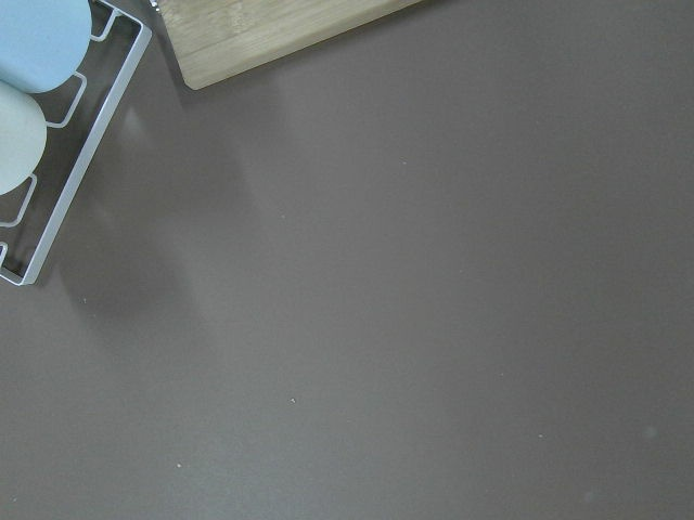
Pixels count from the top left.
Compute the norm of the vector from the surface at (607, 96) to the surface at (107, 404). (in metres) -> 0.445
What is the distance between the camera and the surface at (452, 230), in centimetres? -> 37.1
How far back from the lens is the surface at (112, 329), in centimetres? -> 40.3
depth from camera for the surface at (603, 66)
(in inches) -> 13.9
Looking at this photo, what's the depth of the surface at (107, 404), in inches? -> 16.0
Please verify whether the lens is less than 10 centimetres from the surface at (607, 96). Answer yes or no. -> no
